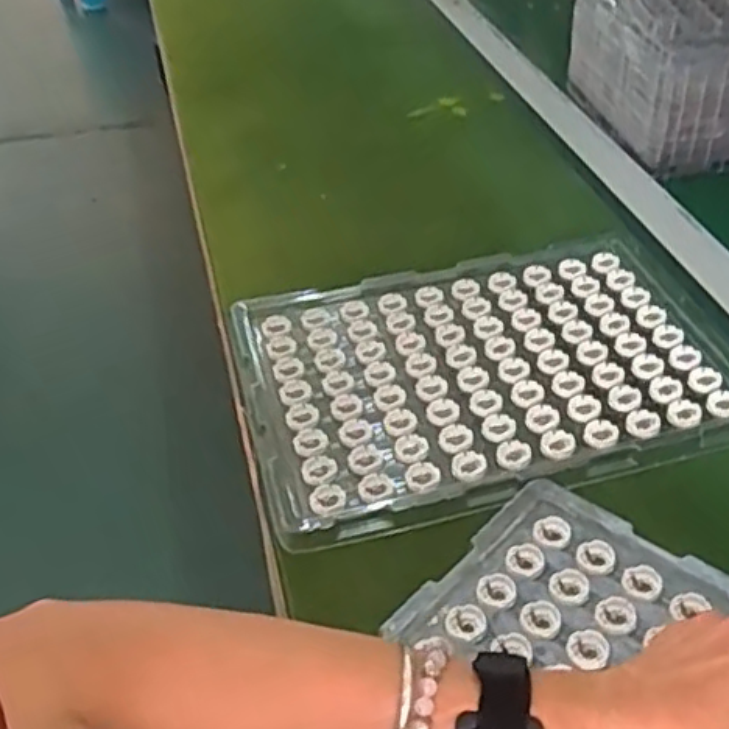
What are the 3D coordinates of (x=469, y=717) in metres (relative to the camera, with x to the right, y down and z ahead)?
(0.041, 0.140, 0.331)

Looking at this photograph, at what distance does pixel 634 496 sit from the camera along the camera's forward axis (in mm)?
546

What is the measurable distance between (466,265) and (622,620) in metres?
0.366

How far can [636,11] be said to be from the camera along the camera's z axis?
0.908m

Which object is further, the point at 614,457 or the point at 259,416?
the point at 259,416

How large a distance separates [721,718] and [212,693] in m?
0.204

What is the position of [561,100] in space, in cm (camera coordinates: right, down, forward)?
(22.9, -30.3, 102.7)

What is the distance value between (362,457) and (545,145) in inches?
19.31

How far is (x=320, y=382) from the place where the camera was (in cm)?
64.7

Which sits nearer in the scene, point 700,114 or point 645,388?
point 645,388

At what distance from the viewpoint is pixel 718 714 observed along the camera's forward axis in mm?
325

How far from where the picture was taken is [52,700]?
0.332m

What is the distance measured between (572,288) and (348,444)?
0.250 meters

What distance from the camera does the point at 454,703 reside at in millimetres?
332

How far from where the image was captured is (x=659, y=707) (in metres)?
0.327

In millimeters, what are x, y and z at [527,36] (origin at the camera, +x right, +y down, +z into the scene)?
(263, -519, 1437)

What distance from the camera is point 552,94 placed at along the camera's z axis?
105.5 centimetres

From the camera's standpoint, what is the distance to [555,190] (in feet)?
2.811

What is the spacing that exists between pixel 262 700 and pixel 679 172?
74.2cm

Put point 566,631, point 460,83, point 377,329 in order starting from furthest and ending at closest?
1. point 460,83
2. point 377,329
3. point 566,631

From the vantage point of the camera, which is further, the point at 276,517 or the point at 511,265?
the point at 511,265

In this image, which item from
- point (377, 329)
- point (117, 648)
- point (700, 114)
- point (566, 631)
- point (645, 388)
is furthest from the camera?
point (700, 114)

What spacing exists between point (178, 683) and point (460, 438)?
29.1 centimetres
